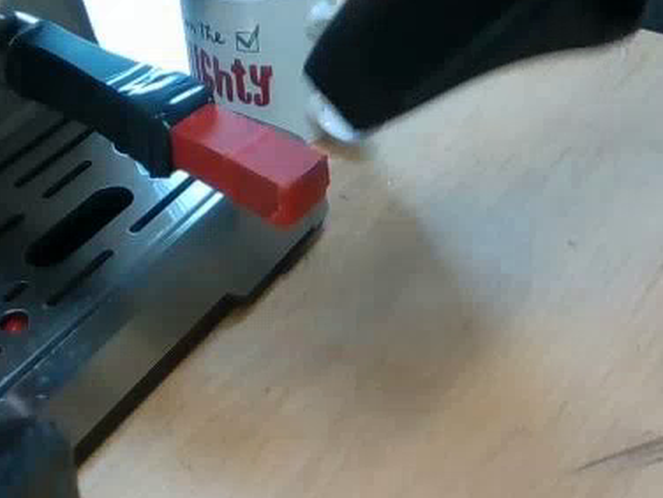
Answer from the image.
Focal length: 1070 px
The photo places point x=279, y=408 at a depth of 45 centimetres.
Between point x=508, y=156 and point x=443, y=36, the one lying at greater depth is point x=508, y=156.
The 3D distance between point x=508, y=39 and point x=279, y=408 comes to 24 centimetres.
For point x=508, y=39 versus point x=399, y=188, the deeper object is point x=399, y=188.
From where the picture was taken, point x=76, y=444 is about 44 centimetres away.
